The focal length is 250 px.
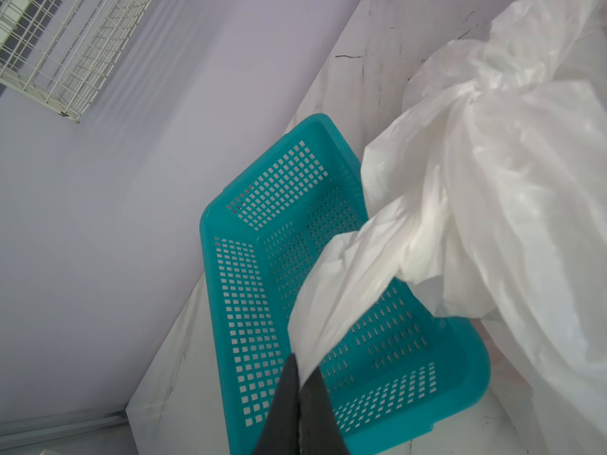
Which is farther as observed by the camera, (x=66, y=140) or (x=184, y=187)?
(x=184, y=187)

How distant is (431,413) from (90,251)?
1.638ft

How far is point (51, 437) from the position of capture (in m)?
0.454

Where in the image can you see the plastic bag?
[536,236]

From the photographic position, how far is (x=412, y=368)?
28.8 cm

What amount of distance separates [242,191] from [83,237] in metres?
0.255

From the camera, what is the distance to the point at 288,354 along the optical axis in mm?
378

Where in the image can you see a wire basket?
(44, 51)

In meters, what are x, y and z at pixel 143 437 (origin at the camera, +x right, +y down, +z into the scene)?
(-0.301, 0.370, 0.485)

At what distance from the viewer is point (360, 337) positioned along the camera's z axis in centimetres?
33.6

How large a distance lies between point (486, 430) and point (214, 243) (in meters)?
0.393

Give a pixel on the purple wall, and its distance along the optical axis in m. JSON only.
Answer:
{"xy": [63, 236], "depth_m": 0.380}

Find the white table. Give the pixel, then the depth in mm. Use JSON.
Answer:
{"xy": [189, 374], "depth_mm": 476}

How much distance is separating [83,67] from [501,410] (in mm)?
599

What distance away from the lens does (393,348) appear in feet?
1.026

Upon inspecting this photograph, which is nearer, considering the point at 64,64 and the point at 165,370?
the point at 64,64

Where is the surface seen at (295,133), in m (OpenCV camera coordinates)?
(-0.012, -0.131, 0.379)

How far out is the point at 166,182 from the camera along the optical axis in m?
0.450

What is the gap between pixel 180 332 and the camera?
0.527 m

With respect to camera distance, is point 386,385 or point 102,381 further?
point 102,381

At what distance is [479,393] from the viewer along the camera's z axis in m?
0.183

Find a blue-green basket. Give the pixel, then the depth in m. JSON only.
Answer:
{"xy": [256, 315], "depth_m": 0.384}

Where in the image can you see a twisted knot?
(485, 94)
